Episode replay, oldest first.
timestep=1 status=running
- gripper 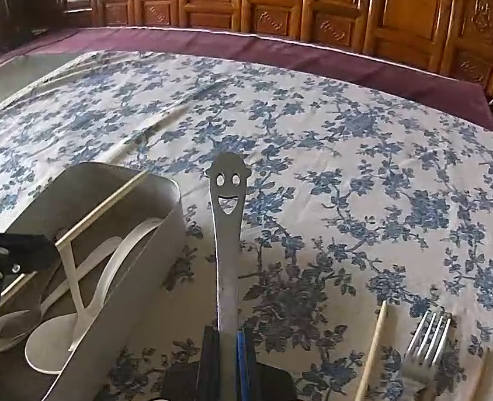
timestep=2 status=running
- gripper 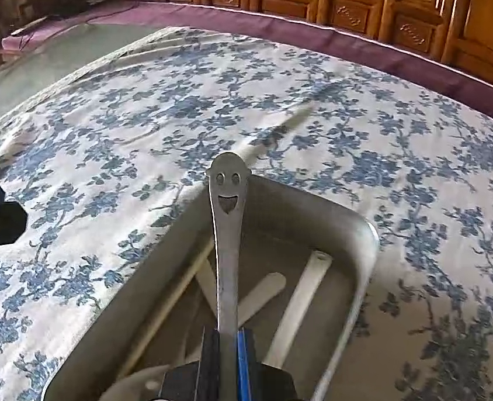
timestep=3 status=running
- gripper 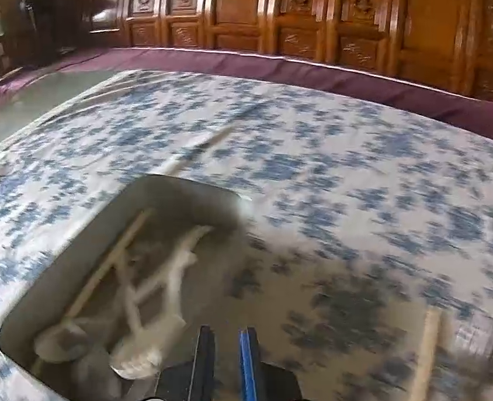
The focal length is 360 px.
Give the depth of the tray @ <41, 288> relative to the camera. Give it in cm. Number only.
23.0
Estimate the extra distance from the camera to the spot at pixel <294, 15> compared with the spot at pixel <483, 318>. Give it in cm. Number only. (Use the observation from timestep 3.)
92.0
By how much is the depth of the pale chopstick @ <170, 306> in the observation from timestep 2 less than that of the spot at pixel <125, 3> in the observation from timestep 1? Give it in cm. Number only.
110.5
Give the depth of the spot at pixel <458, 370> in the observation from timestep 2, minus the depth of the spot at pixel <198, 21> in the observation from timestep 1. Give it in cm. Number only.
-105.8
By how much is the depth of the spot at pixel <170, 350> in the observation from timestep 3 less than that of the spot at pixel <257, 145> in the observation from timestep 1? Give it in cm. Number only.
19.1
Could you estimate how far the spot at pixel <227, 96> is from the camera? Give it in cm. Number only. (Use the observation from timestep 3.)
61.6
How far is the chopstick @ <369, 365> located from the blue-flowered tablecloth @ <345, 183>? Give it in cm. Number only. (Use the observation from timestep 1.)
20.1
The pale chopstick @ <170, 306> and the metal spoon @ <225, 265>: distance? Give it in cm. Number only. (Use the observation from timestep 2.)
10.7
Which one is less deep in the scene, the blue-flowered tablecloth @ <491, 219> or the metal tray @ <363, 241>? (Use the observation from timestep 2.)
metal tray
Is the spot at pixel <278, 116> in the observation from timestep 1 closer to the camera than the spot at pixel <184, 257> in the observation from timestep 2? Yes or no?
no
